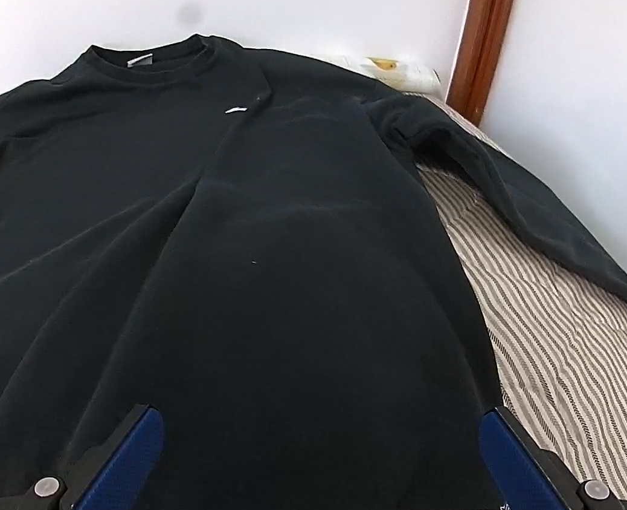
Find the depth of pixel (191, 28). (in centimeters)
50.0
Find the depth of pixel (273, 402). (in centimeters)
15.5
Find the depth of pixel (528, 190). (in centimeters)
34.9
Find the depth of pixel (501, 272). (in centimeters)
26.1
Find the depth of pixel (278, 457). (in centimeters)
14.0
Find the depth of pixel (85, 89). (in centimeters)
39.4
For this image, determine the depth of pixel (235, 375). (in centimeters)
16.1
